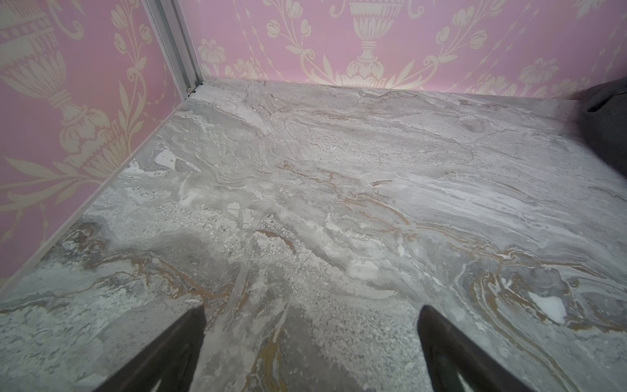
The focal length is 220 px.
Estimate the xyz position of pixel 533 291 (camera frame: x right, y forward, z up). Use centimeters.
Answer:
(16.1, 15.9, -6.7)

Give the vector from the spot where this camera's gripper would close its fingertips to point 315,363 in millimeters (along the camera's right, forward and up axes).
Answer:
(3, 37, -44)

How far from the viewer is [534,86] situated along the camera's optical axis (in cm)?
37.5

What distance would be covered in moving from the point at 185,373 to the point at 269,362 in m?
0.062

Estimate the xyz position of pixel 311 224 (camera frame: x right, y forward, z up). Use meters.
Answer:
(0.000, 0.193, -0.026)

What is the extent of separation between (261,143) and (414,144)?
0.187 metres

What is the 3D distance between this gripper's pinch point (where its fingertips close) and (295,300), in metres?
0.063

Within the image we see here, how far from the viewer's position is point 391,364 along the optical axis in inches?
5.16

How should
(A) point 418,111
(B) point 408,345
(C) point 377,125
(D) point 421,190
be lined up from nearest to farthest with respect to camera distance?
(B) point 408,345, (D) point 421,190, (C) point 377,125, (A) point 418,111

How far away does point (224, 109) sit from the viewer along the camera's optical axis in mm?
317

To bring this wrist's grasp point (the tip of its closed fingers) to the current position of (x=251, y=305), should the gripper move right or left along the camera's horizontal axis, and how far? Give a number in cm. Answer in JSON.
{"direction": "left", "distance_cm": 4.0}

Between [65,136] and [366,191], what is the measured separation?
1.086 feet

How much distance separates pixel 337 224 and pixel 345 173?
6.3 centimetres

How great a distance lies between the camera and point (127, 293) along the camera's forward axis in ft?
0.505

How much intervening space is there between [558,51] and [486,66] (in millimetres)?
95

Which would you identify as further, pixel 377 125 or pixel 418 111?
pixel 418 111

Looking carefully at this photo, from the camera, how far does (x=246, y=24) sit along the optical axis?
36.0 cm

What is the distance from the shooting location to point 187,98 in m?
0.333

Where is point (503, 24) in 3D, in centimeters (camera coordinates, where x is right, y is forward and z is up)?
(28.3, 32.3, 23.2)

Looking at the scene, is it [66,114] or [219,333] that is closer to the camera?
[219,333]

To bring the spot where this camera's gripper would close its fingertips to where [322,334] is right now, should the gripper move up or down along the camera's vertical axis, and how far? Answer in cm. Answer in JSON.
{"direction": "down", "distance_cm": 3.4}

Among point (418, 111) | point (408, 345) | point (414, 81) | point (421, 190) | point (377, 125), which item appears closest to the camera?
point (408, 345)

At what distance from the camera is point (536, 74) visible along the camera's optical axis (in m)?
0.362

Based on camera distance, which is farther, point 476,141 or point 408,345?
point 476,141

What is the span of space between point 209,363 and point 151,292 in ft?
0.212

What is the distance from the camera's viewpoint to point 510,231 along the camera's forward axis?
0.192m

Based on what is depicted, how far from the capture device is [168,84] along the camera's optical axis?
38.5cm
